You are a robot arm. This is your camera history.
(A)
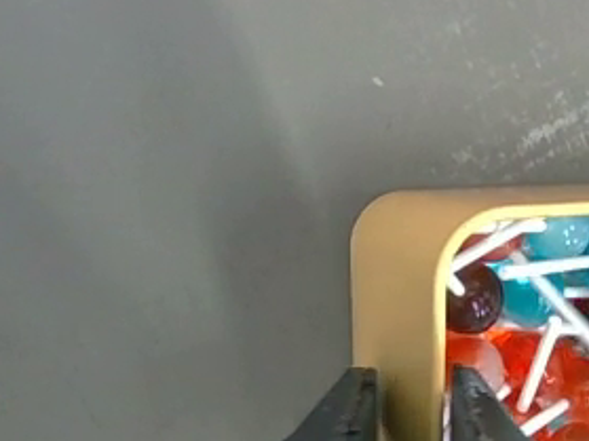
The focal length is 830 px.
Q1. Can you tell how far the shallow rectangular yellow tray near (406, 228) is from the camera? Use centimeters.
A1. Close to 13.8 cm.

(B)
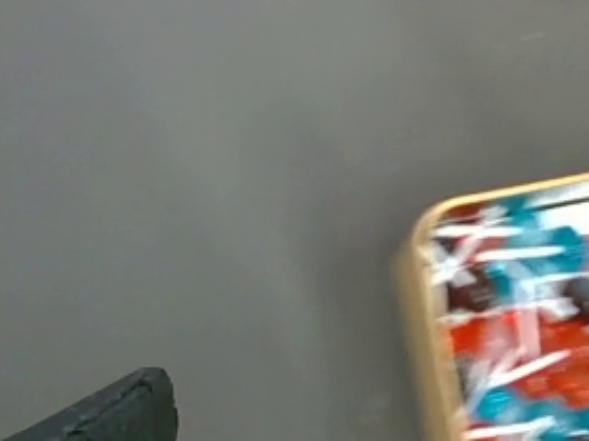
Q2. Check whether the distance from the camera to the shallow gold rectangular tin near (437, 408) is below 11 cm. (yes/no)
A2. no

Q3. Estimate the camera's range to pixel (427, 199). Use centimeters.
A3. Around 26.0 cm.

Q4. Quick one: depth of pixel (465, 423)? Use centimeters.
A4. I'd estimate 23.1 cm.

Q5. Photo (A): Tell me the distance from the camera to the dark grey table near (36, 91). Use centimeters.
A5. Its depth is about 15.7 cm.

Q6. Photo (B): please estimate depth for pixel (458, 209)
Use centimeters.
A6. The depth is 21.9 cm.

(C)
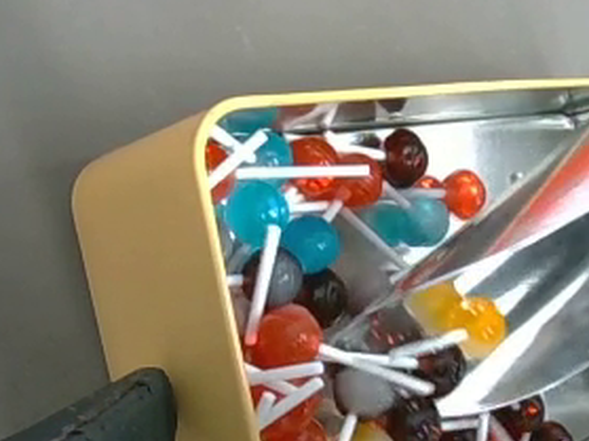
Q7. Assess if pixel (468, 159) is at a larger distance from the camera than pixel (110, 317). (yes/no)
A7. yes

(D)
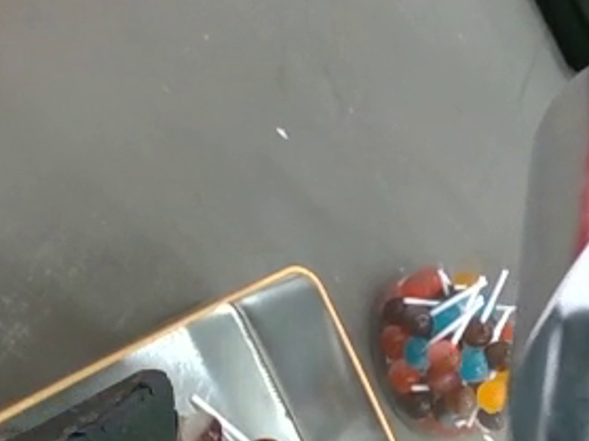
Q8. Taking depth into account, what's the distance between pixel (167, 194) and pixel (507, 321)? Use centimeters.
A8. About 16.4 cm, straight-line.

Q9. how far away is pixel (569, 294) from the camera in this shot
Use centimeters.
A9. Pixel (569, 294) sits about 13.5 cm away.

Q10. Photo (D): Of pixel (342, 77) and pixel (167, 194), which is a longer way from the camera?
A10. Pixel (342, 77) is further away.

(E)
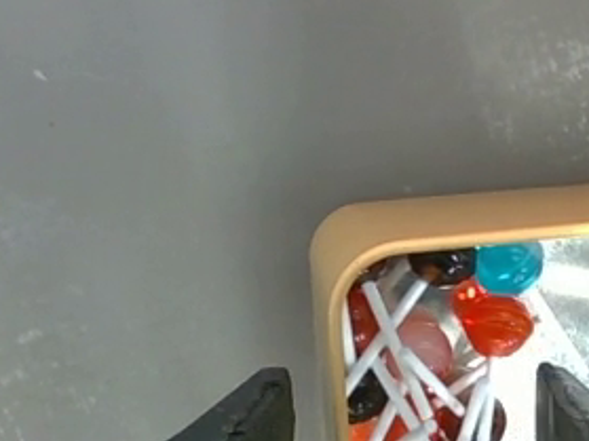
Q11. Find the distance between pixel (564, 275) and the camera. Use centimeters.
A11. Depth: 17.9 cm.

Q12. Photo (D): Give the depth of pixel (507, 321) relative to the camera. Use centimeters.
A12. It's about 37.4 cm away.

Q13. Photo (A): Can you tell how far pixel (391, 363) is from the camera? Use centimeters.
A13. About 14.1 cm.

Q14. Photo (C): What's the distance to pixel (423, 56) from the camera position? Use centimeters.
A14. Roughly 25.1 cm from the viewpoint.

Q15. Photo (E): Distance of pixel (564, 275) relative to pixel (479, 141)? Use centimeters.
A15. 3.6 cm or so.

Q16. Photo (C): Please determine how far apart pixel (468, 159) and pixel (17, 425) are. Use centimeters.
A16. 15.0 cm or so.

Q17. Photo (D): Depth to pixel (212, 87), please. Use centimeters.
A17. Pixel (212, 87) sits about 36.2 cm away.

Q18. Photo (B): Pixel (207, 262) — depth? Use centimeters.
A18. Roughly 25.6 cm from the viewpoint.

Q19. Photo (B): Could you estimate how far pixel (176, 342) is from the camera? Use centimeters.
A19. 25.2 cm or so.

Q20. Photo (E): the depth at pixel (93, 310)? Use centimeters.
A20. About 17.7 cm from the camera.

